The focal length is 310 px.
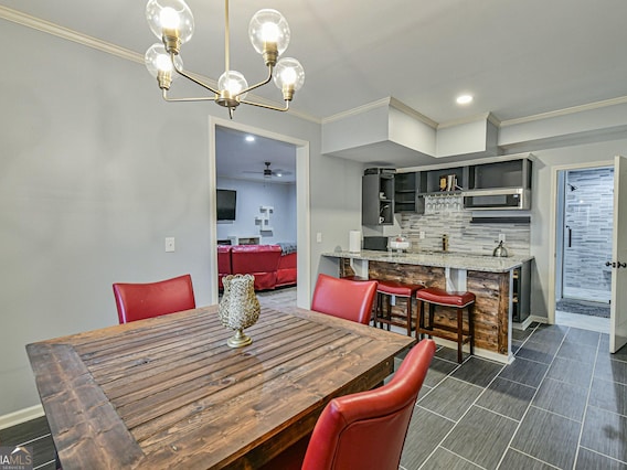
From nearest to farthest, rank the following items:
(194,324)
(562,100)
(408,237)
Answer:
1. (194,324)
2. (562,100)
3. (408,237)

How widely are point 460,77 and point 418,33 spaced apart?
85cm

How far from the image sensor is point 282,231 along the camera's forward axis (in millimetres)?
10258

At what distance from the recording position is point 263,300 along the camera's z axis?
517 centimetres

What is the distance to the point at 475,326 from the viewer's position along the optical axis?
10.1 feet

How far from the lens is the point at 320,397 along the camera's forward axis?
1.00 metres

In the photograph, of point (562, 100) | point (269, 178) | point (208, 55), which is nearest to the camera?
point (208, 55)

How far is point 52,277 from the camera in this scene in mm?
2150

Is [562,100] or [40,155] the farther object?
[562,100]

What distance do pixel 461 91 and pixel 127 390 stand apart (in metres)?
3.48

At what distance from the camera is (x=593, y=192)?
207 inches

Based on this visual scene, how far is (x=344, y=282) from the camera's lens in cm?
206

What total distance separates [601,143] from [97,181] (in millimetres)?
5203

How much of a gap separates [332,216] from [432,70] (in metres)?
2.10

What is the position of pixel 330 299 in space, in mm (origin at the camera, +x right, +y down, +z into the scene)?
(115, 430, 2069)

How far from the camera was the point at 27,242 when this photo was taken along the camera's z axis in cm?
205

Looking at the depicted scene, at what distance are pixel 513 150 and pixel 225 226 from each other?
7.13 m

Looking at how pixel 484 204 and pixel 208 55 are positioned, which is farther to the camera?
pixel 484 204

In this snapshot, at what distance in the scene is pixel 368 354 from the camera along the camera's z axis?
1.33m

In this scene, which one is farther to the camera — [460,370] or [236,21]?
[460,370]

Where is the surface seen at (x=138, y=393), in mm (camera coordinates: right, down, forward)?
(-579, 525, 1036)

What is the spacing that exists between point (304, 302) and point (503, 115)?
3337mm

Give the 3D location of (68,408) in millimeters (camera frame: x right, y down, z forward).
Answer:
(-739, 526, 949)
